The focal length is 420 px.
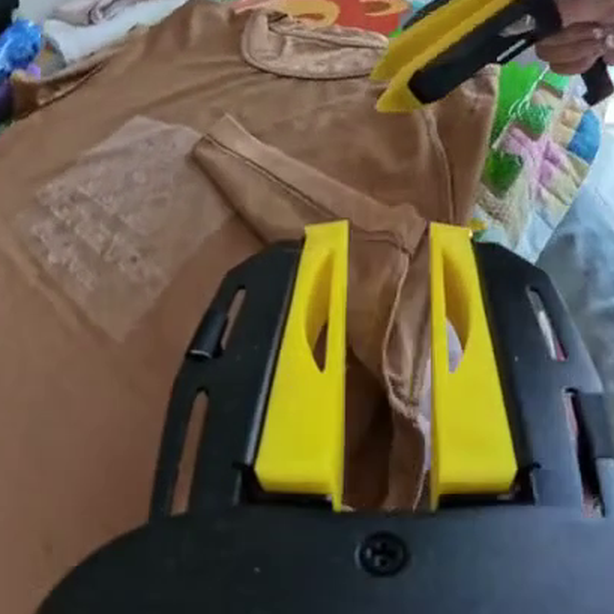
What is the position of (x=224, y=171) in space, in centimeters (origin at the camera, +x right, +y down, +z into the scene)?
(-7.2, -11.0, 34.2)

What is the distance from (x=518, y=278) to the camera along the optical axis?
0.301ft

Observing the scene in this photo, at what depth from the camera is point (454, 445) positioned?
6.8 centimetres

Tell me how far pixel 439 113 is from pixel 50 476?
40.0cm

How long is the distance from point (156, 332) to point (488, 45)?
9.98 inches

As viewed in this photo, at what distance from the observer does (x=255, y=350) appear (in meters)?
0.09

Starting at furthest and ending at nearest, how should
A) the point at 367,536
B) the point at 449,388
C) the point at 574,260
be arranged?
1. the point at 574,260
2. the point at 449,388
3. the point at 367,536

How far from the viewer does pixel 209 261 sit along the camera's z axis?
0.29m

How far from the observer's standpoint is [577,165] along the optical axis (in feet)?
1.22

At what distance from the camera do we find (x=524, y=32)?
0.493 feet

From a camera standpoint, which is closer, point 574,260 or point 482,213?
point 482,213

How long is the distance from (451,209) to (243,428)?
0.815 ft

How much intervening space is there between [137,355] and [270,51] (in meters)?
0.40

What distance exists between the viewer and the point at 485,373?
0.08 m

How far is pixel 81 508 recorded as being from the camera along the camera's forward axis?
223 millimetres

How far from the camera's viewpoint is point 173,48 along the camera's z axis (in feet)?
1.70

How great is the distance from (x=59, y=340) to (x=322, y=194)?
0.727ft

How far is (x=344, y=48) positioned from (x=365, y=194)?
253 millimetres

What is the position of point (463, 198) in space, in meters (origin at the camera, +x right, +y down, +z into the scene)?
(0.112, -0.076, 0.283)

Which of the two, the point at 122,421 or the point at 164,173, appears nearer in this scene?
the point at 122,421

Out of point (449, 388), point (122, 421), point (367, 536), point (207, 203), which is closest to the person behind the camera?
point (367, 536)

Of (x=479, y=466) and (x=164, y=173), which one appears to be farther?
(x=164, y=173)

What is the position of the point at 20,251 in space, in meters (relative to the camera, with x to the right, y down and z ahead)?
(-0.269, -0.037, 0.351)
